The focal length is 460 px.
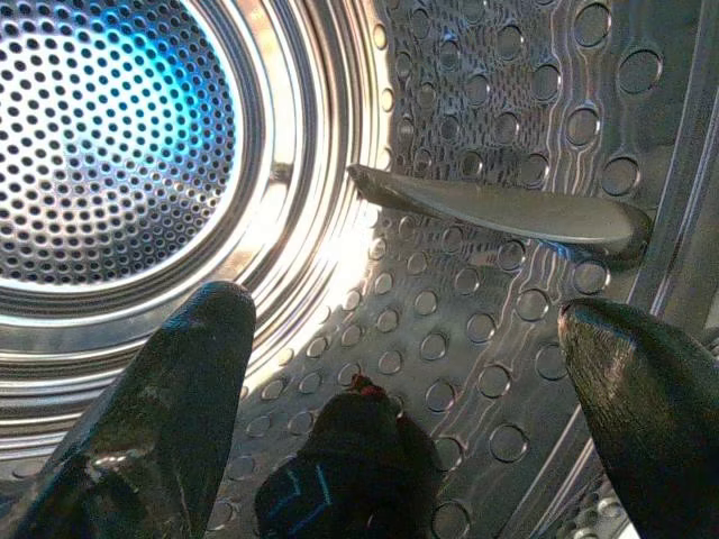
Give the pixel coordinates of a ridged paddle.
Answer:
[507,207]

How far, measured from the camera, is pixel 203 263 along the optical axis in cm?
52.3

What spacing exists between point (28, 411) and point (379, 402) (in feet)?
1.047

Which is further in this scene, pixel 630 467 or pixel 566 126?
pixel 566 126

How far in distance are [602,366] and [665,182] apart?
0.203m

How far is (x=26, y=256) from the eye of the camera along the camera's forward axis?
0.443 meters

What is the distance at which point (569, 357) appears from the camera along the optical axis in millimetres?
98

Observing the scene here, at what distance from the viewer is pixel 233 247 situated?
52.8cm

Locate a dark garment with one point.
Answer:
(338, 472)

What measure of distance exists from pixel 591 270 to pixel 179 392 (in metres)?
0.265

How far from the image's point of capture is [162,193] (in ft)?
1.627

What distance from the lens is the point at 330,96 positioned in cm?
50.6

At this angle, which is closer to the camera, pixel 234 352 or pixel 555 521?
pixel 234 352

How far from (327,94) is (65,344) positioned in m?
0.374

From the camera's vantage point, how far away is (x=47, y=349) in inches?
17.53

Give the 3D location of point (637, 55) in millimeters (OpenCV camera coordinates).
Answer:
(156, -122, 261)

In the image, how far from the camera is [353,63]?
1.580 feet

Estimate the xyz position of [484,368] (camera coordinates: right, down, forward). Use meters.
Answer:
(0.083, 0.069, 0.315)

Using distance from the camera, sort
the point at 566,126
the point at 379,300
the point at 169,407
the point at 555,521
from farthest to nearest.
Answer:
the point at 379,300 > the point at 566,126 > the point at 555,521 > the point at 169,407
